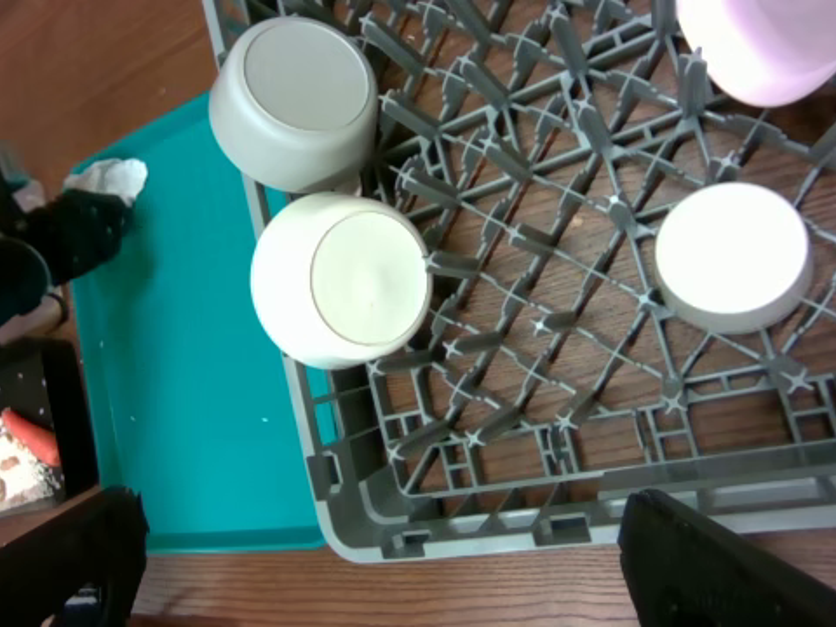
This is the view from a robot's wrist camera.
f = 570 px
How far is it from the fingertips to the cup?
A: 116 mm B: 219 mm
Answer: B
